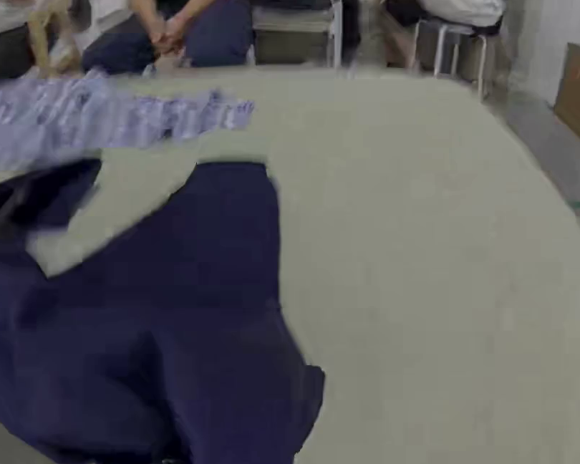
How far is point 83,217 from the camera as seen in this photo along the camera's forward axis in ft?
1.51

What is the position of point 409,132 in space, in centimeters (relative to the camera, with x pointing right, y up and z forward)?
(20.0, 16.4, 64.8)

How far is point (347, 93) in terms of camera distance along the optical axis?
0.79 metres

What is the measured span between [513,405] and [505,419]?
0.051ft

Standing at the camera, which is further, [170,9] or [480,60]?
[480,60]

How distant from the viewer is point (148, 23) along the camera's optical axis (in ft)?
3.74

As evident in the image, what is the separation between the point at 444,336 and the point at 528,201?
0.939ft

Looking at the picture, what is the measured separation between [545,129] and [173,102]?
2.06 meters

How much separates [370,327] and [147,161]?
1.337 feet

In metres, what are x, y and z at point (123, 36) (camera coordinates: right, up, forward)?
(-0.507, 0.640, 1.139)

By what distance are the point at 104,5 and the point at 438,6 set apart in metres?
4.64

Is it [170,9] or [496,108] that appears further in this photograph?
[496,108]

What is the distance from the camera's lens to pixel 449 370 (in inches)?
12.10

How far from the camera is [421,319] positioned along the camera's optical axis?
349 mm

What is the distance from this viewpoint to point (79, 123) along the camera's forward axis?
2.119 feet

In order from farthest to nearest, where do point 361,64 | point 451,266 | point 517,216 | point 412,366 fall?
point 361,64 > point 517,216 > point 451,266 > point 412,366

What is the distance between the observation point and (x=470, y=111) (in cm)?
73.7

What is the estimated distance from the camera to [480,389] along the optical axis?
292mm

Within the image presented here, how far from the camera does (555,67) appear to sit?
2.12 metres

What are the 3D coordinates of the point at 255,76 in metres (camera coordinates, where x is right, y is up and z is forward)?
(-0.070, 0.353, 0.881)

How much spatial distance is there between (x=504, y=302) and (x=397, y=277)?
0.11 meters

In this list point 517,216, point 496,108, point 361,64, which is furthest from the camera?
point 361,64

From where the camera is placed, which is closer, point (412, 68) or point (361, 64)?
point (412, 68)
